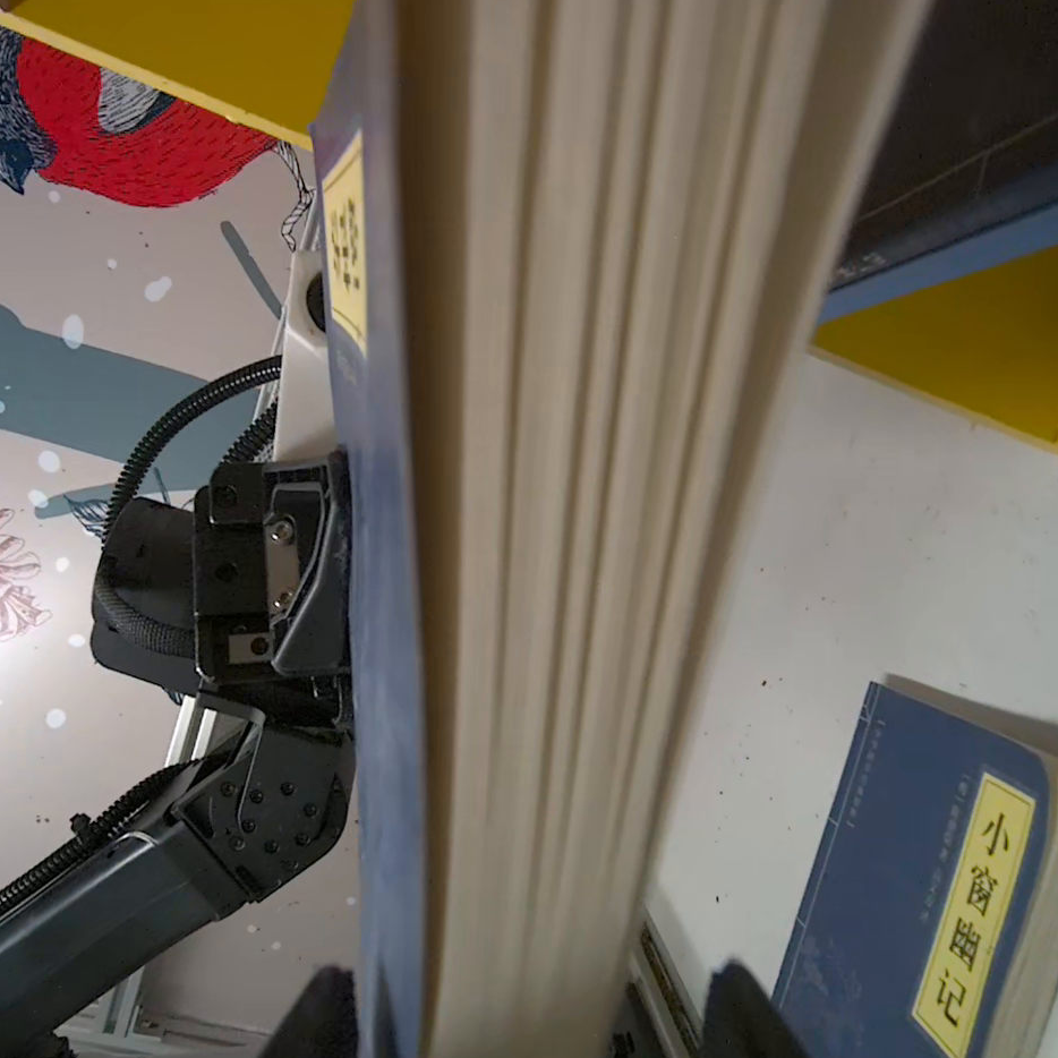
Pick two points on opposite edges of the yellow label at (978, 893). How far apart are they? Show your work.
Physical size ≈ 9.1 cm
Opposite edges: (936, 1043), (1009, 784)
Size in pixels = √((1009 - 936)² + (1043 - 784)²) = 269 px
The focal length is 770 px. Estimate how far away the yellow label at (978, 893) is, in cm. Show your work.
Depth = focal length · physical size / size in pixels = 770 · 9.1 / 269 = 26.0 cm
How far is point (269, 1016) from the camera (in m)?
0.741
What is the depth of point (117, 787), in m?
0.692
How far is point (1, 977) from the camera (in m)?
0.336
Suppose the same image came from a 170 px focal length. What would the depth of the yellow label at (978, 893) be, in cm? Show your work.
Depth = focal length · physical size / size in pixels = 170 · 9.1 / 269 = 5.8 cm
